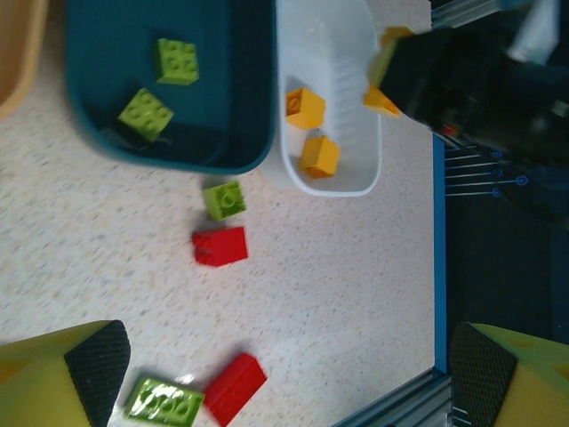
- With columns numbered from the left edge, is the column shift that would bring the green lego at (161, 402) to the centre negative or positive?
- positive
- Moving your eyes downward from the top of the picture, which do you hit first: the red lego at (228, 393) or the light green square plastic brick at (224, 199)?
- the light green square plastic brick
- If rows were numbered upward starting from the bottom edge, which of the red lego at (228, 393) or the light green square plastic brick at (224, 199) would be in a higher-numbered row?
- the light green square plastic brick
